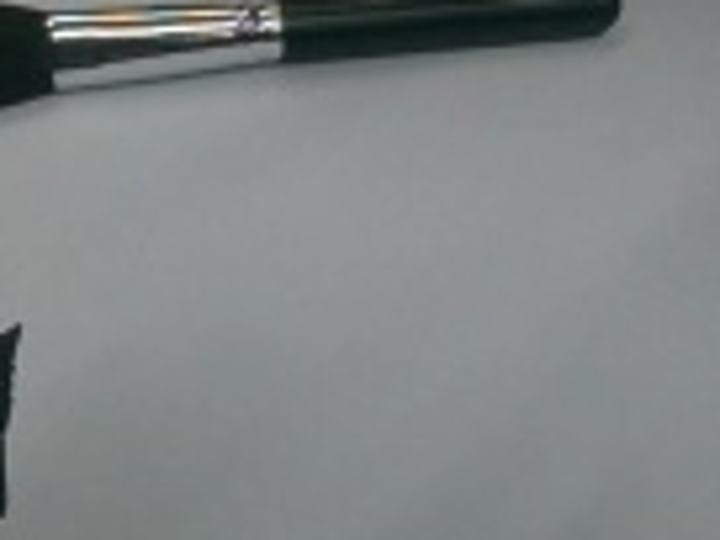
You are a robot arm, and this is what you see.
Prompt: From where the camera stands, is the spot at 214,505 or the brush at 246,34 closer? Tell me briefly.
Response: The spot at 214,505 is nearer the lens.

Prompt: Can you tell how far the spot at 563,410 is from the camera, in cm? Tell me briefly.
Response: Roughly 19.3 cm from the viewpoint.

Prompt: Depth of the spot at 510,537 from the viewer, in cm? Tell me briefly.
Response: The spot at 510,537 sits about 17.8 cm away.

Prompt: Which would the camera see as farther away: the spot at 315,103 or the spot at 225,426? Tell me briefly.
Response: The spot at 315,103 sits farther back.

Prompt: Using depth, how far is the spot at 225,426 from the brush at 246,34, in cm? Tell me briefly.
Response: It comes to 8.6 cm.

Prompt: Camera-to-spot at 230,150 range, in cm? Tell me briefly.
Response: Approximately 22.1 cm.

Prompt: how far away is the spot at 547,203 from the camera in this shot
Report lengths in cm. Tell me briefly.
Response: 22.1 cm from the camera.

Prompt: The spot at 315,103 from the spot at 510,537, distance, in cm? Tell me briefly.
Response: The distance is about 9.7 cm.

